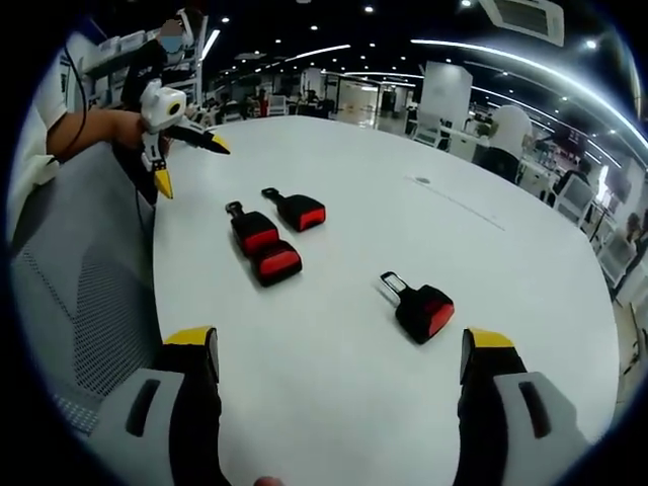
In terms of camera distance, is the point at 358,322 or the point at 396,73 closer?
the point at 358,322

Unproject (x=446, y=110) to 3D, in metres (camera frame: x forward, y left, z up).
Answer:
(3.923, -2.782, 3.199)

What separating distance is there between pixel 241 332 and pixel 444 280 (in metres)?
0.26

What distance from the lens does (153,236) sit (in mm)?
286

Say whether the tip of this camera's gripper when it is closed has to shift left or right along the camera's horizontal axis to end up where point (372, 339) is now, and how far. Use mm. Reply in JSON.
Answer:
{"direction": "right", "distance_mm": 36}

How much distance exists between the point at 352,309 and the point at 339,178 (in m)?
0.39

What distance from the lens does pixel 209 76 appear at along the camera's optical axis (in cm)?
380.6

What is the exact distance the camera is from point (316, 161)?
63.6cm

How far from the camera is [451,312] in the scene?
0.19 m

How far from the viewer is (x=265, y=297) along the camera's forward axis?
22.3 centimetres

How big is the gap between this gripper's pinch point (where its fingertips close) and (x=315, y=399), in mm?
68

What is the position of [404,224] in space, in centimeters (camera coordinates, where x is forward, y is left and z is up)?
(37.6, -13.5, 3.6)

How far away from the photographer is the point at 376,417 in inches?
5.09

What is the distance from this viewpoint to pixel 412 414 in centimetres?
12.9

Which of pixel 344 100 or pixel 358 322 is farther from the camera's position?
pixel 344 100

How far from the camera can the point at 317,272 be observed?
26.1 centimetres

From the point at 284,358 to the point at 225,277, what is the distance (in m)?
0.13

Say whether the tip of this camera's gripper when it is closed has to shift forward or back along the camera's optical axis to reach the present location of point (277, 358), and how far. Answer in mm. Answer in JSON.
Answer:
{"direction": "forward", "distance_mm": 43}

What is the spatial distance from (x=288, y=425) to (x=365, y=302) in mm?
151

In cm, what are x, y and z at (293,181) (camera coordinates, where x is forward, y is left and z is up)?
(49.0, 8.8, 14.7)

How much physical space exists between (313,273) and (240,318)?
0.10 meters

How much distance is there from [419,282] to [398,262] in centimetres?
4.3

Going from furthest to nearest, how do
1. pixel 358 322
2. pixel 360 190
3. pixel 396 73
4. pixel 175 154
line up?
pixel 396 73 → pixel 175 154 → pixel 360 190 → pixel 358 322

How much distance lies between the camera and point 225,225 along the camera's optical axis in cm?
32.8

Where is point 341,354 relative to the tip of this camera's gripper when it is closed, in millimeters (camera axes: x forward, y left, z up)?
(52, -6, -39)

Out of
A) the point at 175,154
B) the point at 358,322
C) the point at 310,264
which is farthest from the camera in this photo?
the point at 175,154
